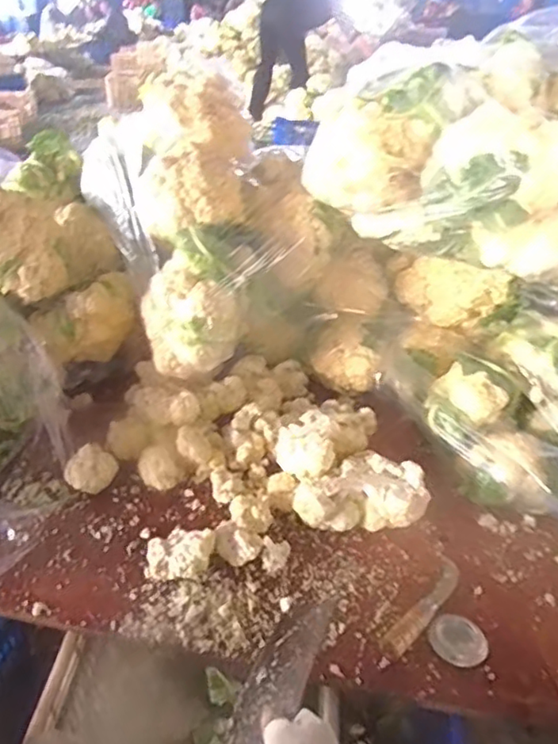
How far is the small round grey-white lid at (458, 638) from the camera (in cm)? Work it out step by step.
Edges: (428, 641), (488, 641)
Physical span ≈ 7.0 cm
Span in pixels = 488 - 428 = 60 px
Focal length ≈ 590 px
Depth = focal length · physical span / span in pixels = 590 · 7.0 / 60 = 68.8 cm
